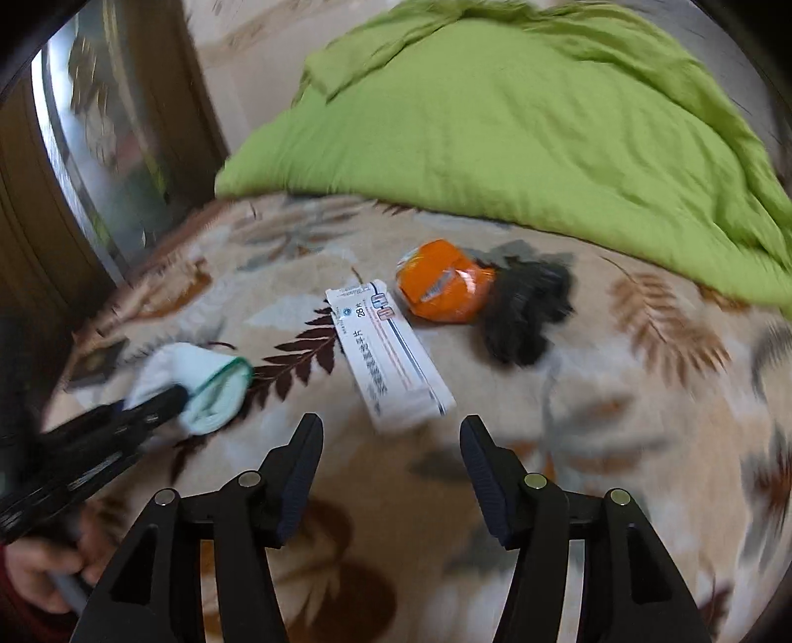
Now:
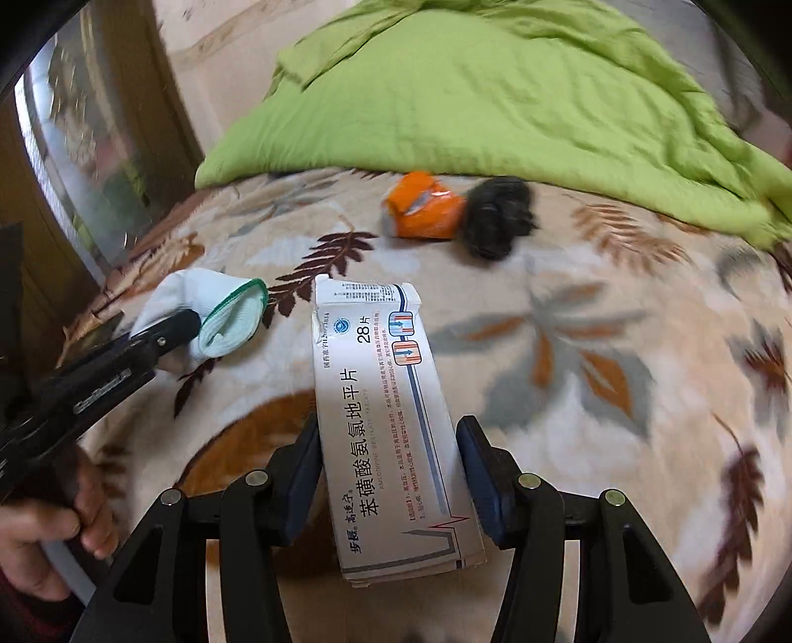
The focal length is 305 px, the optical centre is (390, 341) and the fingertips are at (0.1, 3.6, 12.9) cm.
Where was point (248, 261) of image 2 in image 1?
[248, 320]
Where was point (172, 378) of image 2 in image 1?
[167, 443]
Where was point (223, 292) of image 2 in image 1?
[210, 370]
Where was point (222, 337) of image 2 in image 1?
[208, 414]
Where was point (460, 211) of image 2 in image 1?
[486, 292]
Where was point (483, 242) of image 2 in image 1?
[507, 346]
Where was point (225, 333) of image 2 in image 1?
[212, 410]
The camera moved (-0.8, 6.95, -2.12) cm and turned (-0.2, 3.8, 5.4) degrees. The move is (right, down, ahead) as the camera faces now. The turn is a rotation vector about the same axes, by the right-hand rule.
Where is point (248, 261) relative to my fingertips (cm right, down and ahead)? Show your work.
Same point in image 1: (248, 320)
Lens distortion: too large to triangulate
Depth ≈ 26.4 cm
Right of the camera ≈ -13.7 cm
Down from the camera ≈ -7.8 cm
Offset = (right, down, depth) - fingertips = (-13.7, -7.8, 26.4) - (0.1, 3.6, 12.9) = (-13.8, -11.4, 13.5) cm
Between the fingers? no
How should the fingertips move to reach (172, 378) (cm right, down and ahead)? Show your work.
Same point in image 1: (167, 443)
Lens distortion: too large to triangulate
Depth ≈ 19.8 cm
Right of the camera ≈ -17.7 cm
Down from the camera ≈ 2.9 cm
Offset = (right, down, depth) - fingertips = (-17.7, 2.9, 19.8) - (0.1, 3.6, 12.9) = (-17.8, -0.7, 6.9) cm
Between the fingers? no
